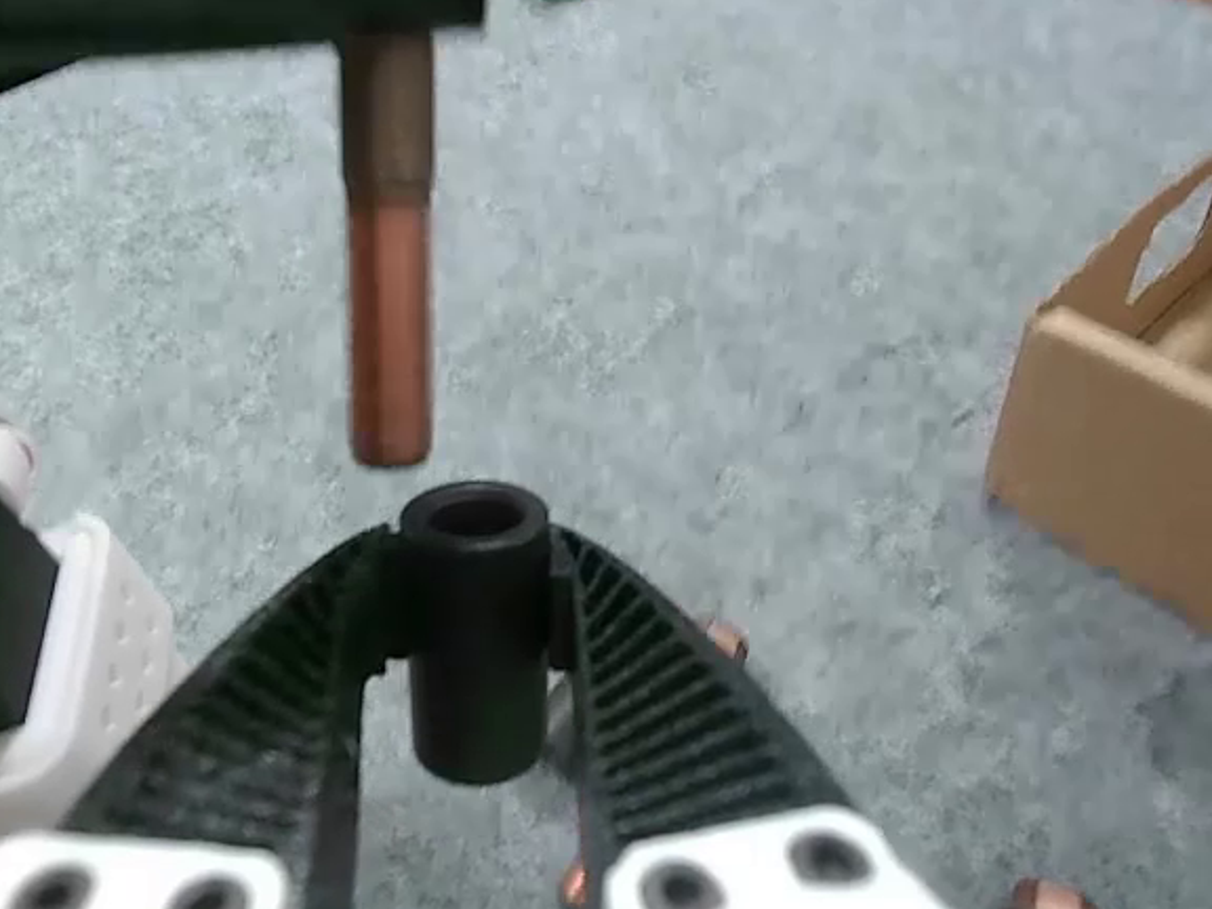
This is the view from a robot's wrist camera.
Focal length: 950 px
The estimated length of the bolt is 1.9 inches.
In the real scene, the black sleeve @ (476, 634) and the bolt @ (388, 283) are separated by 1.9 inches, point to point.
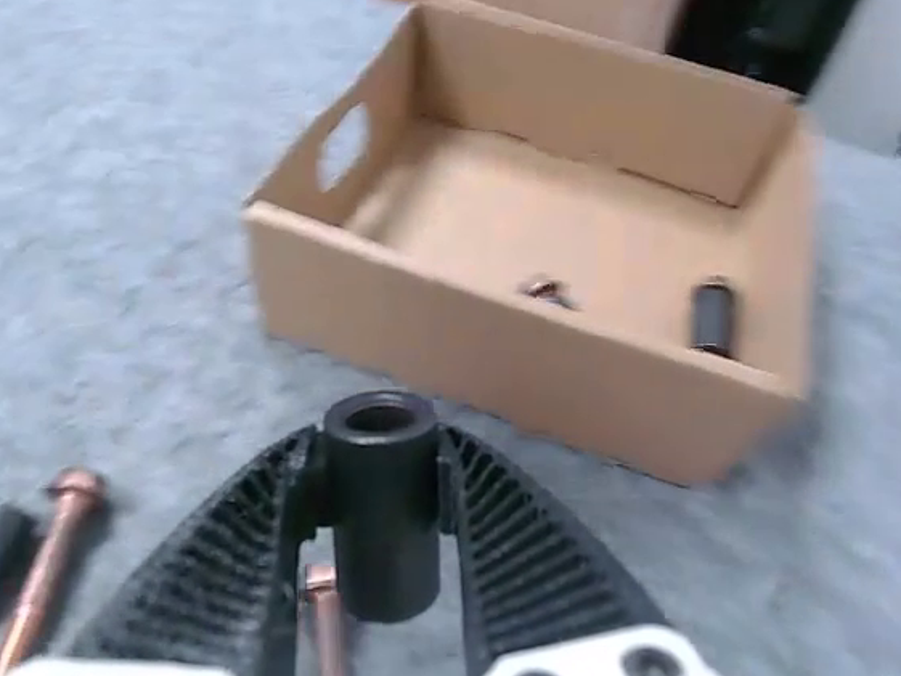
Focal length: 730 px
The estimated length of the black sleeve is 1.7 inches.
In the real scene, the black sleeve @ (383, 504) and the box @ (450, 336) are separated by 5.2 inches, point to point.
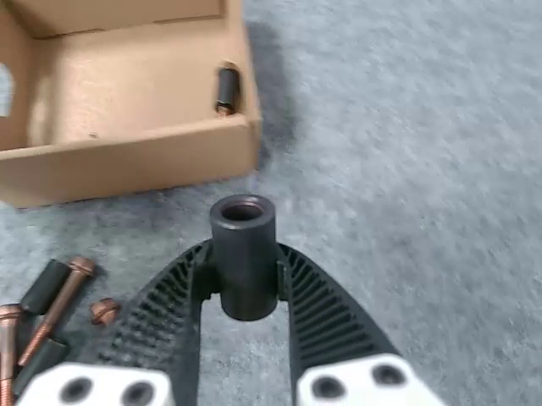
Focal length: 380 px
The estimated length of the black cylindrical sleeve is 1.6 inches.
